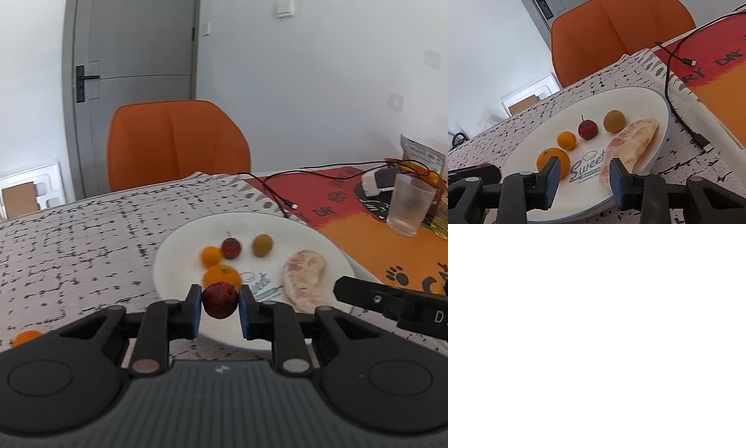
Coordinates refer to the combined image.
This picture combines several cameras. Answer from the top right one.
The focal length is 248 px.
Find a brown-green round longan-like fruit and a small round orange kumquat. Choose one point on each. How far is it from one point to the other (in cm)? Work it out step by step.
Brown-green round longan-like fruit: at (614, 120), depth ≈ 28.7 cm
Small round orange kumquat: at (567, 140), depth ≈ 29.9 cm
Gap across the image ≈ 6.1 cm
Depth gap = 29.9 − 28.7 = 1.2 cm
Distance = √(gap across the image² + depth gap²) = √(6.1² + 1.2²) = 6.2 cm
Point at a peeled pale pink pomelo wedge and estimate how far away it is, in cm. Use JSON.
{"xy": [631, 143], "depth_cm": 22.9}
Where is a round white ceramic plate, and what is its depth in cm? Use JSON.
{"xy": [656, 103], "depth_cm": 24.8}
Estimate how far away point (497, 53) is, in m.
1.724
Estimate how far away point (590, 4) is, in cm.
80.7
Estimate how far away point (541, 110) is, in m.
0.524
